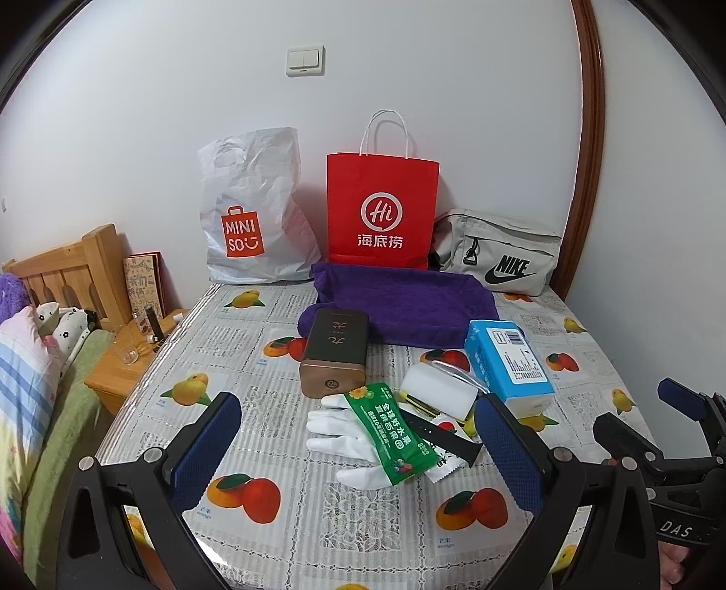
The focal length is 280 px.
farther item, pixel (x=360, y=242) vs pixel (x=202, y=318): pixel (x=360, y=242)
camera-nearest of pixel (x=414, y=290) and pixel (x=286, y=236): pixel (x=286, y=236)
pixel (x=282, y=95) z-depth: 490 millimeters
